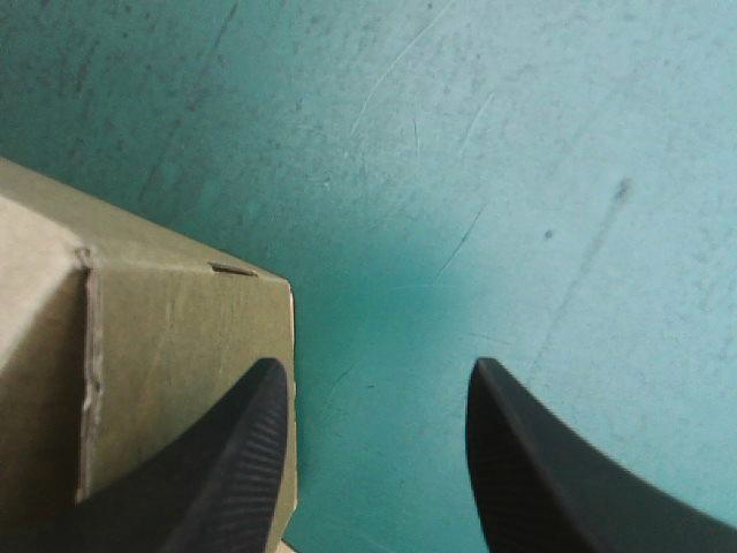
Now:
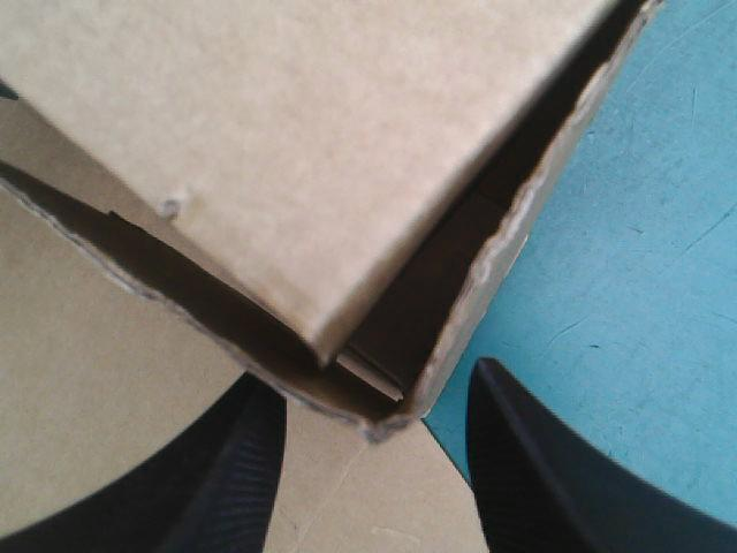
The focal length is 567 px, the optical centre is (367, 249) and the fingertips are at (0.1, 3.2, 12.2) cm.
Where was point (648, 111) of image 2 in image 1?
[376, 149]
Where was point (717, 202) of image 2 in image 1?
[454, 228]
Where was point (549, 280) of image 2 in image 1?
[317, 334]
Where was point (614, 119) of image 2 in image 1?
[345, 162]
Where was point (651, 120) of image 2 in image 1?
[380, 158]
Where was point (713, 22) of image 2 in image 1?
[420, 46]
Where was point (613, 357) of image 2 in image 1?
[388, 393]
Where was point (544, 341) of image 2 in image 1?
[324, 392]
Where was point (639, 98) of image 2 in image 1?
[366, 137]
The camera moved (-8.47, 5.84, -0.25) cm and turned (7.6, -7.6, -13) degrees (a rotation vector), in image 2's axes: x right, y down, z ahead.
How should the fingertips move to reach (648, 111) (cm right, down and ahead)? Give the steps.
Same point in image 1: (376, 149)
Lens distortion: small
With the camera's turn undone = (376, 149) rotated by (-7.6, 7.6, 13) degrees = (465, 237)
Disparity in x = 465 − 648 = -183 px
Pixels from centre = 465 − 367 = 98 px
Depth = (focal length × move right − pixels from centre × move ahead) / disparity = (567 × (-8.47) − 98 × (-0.25)) / (-183) = (-4802.49 − (-24.5)) / (-183) = -4777.99 / (-183) = 26.1 cm
Right of the camera = (x − centre x) × depth / focal length = (648 − 367) × 26.1 / 567 = 12.9 cm
Down from the camera = (y − centre y) × depth / focal length = (111 − 249) × 26.1 / 567 = -6.4 cm
Offset = (right, down, depth) − fingertips = (12.9, -6.4, 26.1) − (0.1, 3.2, 12.2) = (12.8, -9.6, 13.9) cm
If I closed now, would that point be between the fingertips? no
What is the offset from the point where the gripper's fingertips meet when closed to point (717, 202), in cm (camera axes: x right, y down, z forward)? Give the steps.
Same point in image 1: (454, 228)
Lens distortion: small
With the camera's turn undone = (454, 228) rotated by (-7.6, 7.6, 13) degrees = (527, 333)
Disparity in x = 527 − 717 = -190 px
Pixels from centre = 527 − 367 = 160 px
Depth = (focal length × move right − pixels from centre × move ahead) / disparity = (567 × (-8.47) − 160 × (-0.25)) / (-190) = (-4802.49 − (-40)) / (-190) = -4762.49 / (-190) = 25.1 cm
Right of the camera ≈ 15.3 cm
Down from the camera ≈ -2.1 cm
Offset = (right, down, depth) − fingertips = (15.3, -2.1, 25.1) − (0.1, 3.2, 12.2) = (15.2, -5.3, 12.9) cm
If I closed now, would that point be between the fingertips? no
